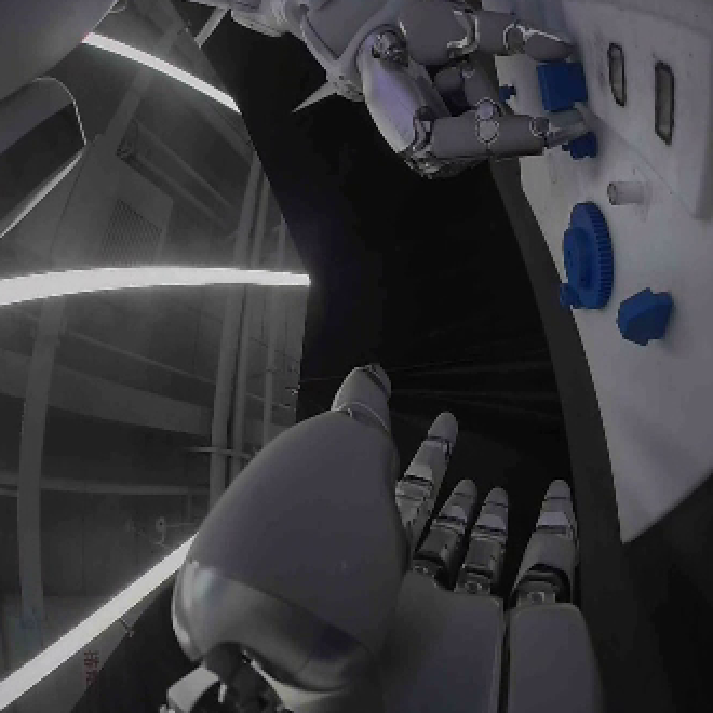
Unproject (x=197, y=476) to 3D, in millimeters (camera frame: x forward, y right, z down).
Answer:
(2234, -1403, 820)

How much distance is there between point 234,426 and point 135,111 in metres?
2.587

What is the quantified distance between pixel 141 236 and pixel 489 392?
2.753 metres

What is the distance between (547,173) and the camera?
0.227 m

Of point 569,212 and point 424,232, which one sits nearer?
point 569,212

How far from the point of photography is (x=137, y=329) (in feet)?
6.468

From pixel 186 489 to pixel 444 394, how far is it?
7.005 ft

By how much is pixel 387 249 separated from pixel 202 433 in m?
1.746

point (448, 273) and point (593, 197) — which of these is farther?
point (448, 273)

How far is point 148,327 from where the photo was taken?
80.69 inches

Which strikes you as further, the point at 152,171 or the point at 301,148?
the point at 152,171

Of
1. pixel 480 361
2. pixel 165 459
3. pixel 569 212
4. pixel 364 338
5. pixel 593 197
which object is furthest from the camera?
pixel 165 459

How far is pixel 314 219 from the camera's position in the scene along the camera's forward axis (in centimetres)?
161.3

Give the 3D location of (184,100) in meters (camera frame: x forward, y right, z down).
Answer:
(2.416, -1.809, -2.267)

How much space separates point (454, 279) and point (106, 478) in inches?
101.89

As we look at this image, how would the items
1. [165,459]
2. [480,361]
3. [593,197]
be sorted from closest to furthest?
[593,197], [480,361], [165,459]

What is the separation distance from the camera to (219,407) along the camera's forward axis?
2.101 m

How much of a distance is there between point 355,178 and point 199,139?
2.290m

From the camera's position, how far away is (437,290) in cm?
130.6

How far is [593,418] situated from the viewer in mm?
204

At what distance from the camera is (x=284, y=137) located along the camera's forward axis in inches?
55.71

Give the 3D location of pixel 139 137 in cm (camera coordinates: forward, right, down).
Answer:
(205.2, -202.1, -172.9)

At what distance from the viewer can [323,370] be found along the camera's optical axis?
4.772ft
